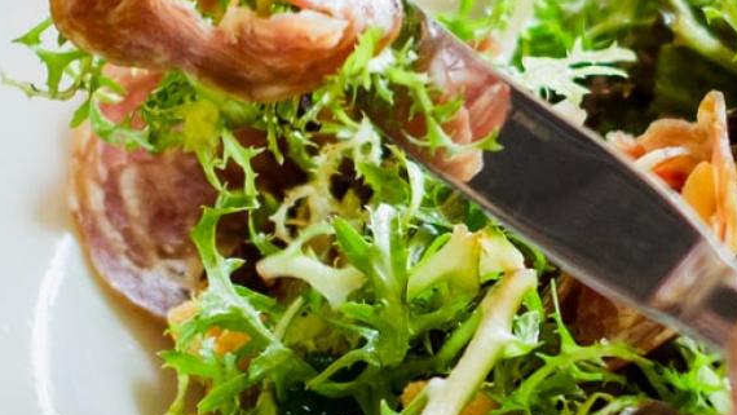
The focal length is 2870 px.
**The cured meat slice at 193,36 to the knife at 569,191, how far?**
3.1 in

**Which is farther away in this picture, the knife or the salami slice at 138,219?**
the salami slice

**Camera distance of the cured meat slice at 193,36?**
22.0 in

